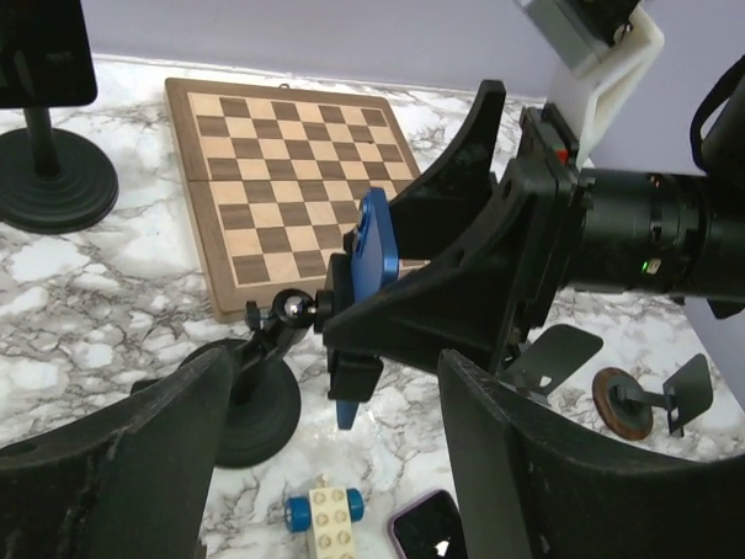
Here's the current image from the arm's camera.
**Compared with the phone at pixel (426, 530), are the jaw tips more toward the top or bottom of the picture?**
top

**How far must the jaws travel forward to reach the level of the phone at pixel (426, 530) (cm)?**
3.6 cm

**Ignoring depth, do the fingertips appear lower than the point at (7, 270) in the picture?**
yes

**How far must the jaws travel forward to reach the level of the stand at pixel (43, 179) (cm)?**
27.2 cm

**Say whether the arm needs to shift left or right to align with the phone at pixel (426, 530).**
right

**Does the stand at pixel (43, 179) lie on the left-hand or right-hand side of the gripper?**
left

